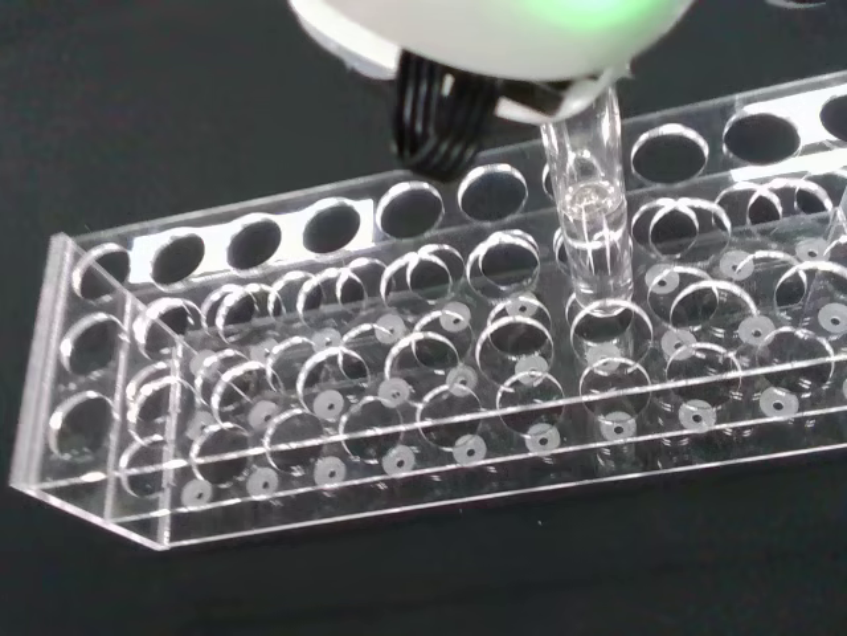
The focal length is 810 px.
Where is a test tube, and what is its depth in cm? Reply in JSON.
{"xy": [580, 142], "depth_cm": 17.1}
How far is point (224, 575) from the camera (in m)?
0.269
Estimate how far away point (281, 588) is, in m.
0.262
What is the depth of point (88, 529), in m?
0.288
